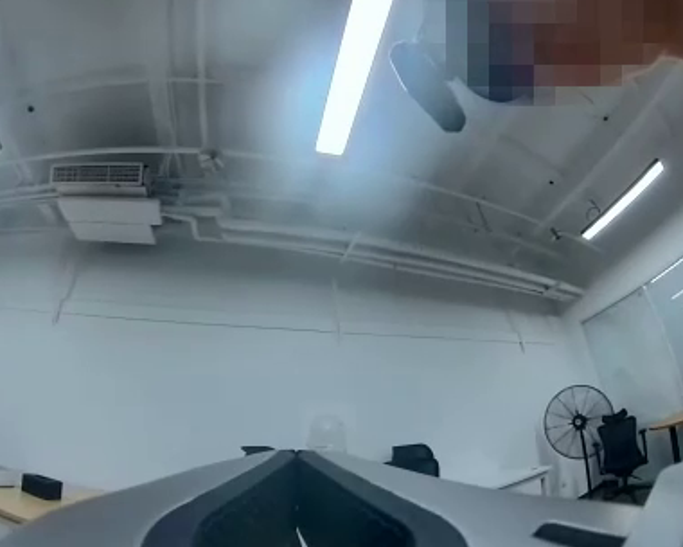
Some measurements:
point 331,184/point 105,324 farther from lens: Point 331,184.
depth at point 232,191: 7.5 feet.
point 430,161 depth estimate: 9.4 feet.
distance from point 313,69 to point 105,324: 8.9 feet.
nearest to cam (point 304,110|point 328,128): Point 328,128.
point 313,69 distance to camera: 6.3 feet.
